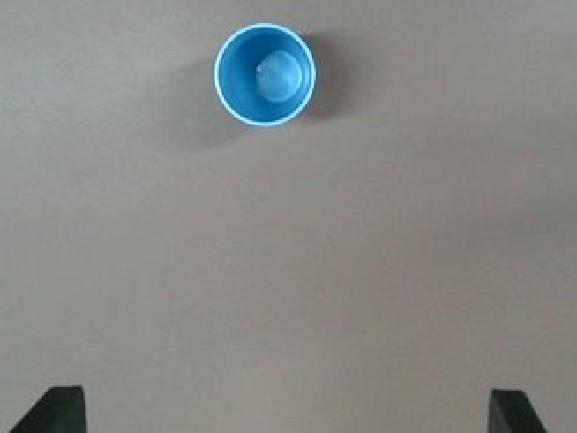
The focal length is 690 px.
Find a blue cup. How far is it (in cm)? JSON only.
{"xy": [263, 66], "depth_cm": 61.9}
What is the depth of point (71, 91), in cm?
62.4
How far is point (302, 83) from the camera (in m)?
0.604
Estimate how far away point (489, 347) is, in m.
0.658
